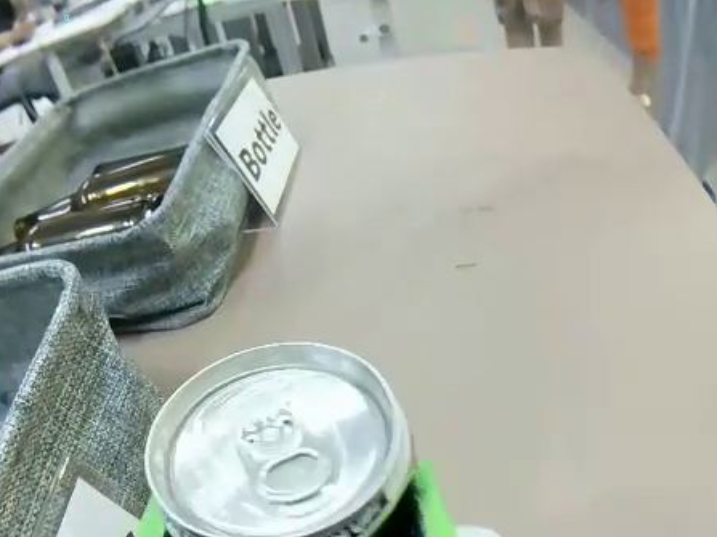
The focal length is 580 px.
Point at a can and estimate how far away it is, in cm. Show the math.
Location: (281, 459)
Endpoints: (166, 526), (401, 500)
Apparent size = √((401 - 166)² + (526 - 500)²) = 236 px
Actual size ≈ 4.7 cm
Distance from the camera = focal length · actual size / apparent size = 580 · 4.7 / 236 = 11.6 cm
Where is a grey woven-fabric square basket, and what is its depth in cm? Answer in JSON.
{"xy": [159, 274], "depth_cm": 33.0}
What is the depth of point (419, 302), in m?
0.32
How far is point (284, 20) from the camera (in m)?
1.76
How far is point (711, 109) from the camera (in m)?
1.15
